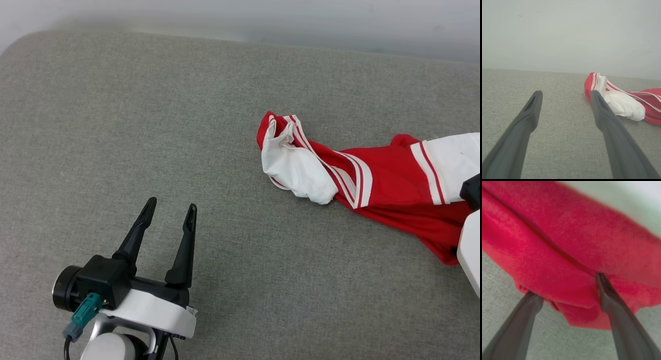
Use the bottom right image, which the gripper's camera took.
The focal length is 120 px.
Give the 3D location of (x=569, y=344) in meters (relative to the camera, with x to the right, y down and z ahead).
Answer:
(-0.002, 0.075, 0.121)

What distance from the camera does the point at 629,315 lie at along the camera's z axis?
67 millimetres

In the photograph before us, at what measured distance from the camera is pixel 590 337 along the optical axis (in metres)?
0.12

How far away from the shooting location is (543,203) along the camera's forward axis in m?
0.08

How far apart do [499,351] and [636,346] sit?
6.2 cm

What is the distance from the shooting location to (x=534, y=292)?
8.6cm

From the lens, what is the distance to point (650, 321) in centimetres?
13.5

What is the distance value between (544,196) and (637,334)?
0.10 meters

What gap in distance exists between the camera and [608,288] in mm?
85

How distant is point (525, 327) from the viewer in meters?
0.07

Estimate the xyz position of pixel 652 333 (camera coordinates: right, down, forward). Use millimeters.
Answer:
(94, 73, 139)

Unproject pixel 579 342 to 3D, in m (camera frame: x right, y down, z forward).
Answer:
(0.008, 0.074, 0.123)

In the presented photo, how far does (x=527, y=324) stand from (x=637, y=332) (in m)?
0.06

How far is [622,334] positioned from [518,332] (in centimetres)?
5.4

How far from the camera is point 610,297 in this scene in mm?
78

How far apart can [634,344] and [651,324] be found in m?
0.10

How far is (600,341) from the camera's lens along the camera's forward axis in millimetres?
127
